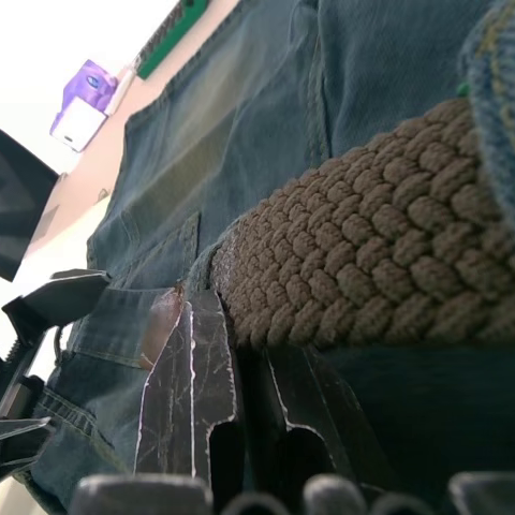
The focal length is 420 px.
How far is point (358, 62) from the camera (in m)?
0.16
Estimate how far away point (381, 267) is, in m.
0.06
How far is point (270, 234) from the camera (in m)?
0.07
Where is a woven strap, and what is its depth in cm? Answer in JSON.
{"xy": [385, 247], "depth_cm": 5.7}
